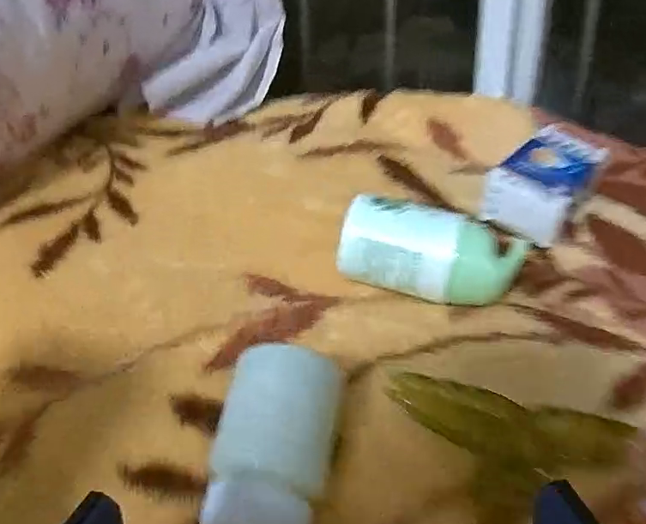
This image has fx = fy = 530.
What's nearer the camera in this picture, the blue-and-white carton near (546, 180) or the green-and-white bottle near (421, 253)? the green-and-white bottle
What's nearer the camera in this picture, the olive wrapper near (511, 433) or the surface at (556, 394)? the olive wrapper near (511, 433)
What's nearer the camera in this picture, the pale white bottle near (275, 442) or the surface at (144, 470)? the pale white bottle near (275, 442)
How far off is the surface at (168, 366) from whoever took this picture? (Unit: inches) 9 in
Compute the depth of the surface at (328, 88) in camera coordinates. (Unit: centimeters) 65 cm
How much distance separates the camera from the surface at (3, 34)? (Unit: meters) 0.30 m
